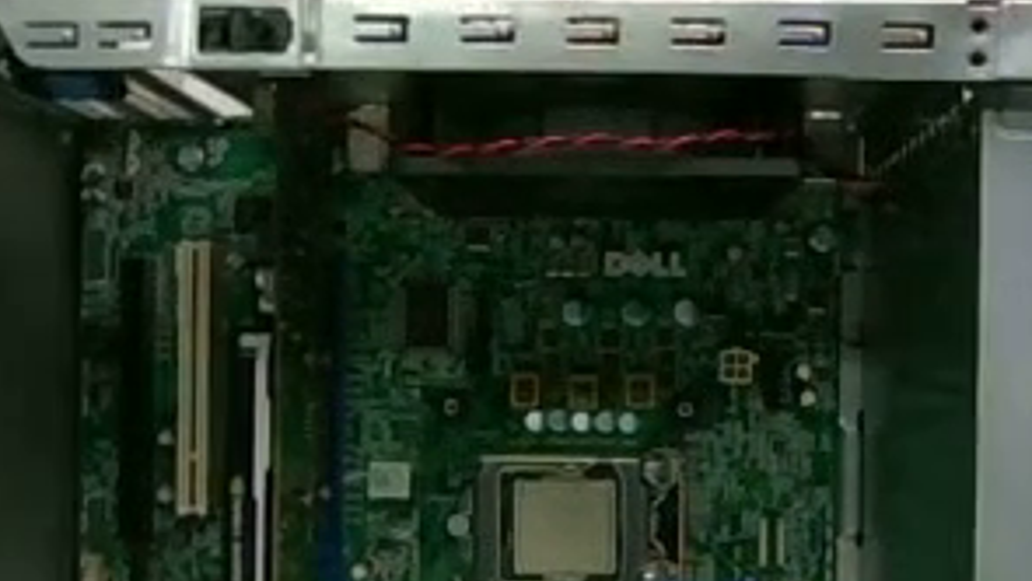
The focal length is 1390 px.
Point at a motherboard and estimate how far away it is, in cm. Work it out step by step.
Location: (397, 432)
Endpoints: (82, 505), (837, 505)
Apparent size = 837 - 82 = 755 px
Actual size ≈ 24.2 cm
Distance from the camera = focal length · actual size / apparent size = 1390 · 24.2 / 755 = 44.6 cm
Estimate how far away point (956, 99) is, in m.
0.321
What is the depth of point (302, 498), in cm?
39.4
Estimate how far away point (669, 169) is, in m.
0.302
